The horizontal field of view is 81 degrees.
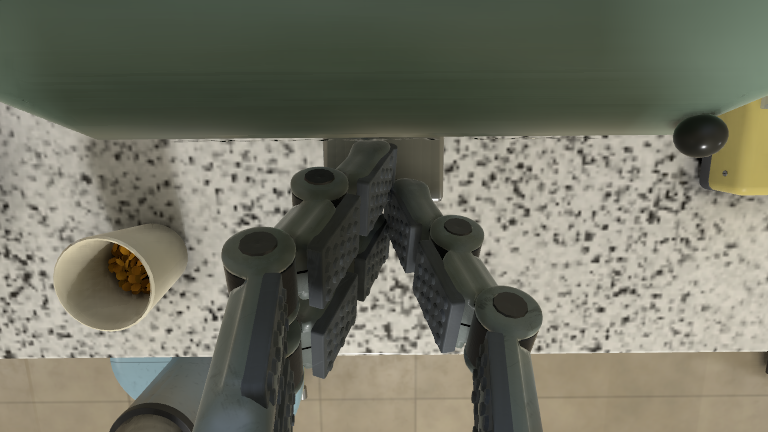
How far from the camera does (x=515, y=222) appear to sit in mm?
390

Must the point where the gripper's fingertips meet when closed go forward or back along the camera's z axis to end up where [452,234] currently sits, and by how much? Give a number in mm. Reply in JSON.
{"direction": "back", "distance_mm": 25}

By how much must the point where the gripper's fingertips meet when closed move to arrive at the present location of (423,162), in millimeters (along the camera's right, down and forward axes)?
(12, -17, 2)

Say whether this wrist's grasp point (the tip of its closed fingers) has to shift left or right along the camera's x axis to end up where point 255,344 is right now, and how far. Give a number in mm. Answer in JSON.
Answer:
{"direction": "left", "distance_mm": 22}

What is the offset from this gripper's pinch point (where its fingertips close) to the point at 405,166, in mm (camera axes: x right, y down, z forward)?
(6, -15, 3)

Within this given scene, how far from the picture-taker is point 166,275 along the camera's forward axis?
0.345 metres

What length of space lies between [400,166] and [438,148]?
1.4 centimetres

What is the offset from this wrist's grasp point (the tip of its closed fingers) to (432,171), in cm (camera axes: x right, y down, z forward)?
(1.5, -1.4, 0.3)

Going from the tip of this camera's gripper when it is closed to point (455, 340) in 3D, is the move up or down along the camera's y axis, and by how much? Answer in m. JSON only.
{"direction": "down", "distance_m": 0.031}

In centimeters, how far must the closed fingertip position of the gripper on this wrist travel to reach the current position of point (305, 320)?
4.8

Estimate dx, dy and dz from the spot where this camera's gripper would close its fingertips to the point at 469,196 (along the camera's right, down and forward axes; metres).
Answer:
(0.072, -0.016, 0.240)

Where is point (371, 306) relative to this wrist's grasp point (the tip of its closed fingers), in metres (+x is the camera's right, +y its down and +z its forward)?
(-0.013, 0.082, 0.260)

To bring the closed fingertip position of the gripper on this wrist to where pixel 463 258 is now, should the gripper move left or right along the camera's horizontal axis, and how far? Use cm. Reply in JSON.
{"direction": "right", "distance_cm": 1.9}

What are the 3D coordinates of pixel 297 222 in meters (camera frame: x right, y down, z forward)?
(-0.020, 0.001, 0.102)

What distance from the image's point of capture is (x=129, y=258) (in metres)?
0.367

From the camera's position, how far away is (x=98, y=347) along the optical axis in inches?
16.25

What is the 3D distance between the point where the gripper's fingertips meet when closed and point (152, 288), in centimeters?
24.8

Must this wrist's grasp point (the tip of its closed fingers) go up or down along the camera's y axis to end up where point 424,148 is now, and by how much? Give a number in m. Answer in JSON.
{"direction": "up", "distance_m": 0.021}

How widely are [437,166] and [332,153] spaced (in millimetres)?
35
